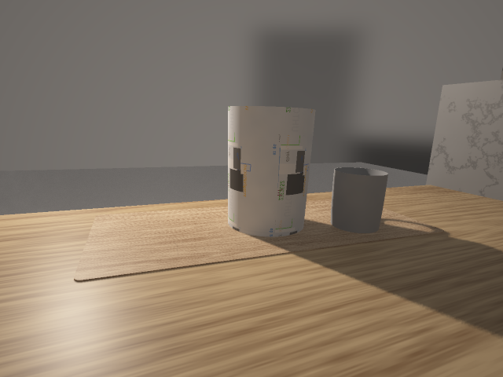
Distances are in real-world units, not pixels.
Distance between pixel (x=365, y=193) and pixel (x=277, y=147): 15.0 cm
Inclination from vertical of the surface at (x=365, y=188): 0°
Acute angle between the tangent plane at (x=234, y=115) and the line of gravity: 1°
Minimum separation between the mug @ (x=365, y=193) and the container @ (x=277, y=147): 4.2 cm
